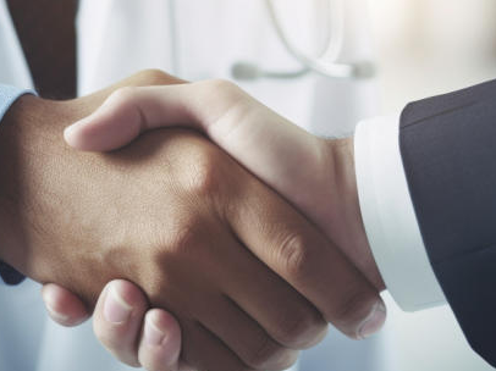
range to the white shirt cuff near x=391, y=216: 406mm
